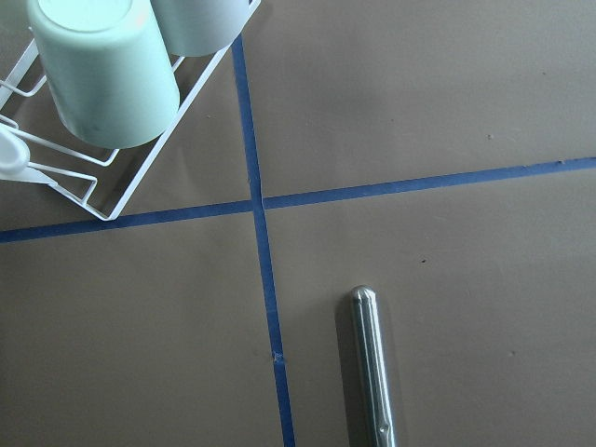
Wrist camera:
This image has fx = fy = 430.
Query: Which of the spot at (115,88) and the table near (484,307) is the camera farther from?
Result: the table near (484,307)
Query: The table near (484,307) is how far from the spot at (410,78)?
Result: 8.2in
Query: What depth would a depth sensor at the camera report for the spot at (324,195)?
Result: 14.5in
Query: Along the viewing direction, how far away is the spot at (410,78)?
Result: 14.4in
